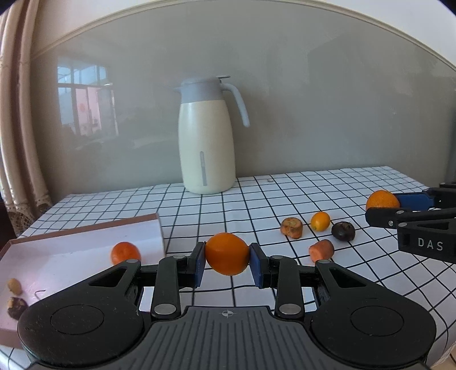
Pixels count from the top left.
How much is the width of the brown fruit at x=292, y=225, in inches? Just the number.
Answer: 1.4
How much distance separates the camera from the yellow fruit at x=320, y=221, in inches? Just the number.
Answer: 12.8
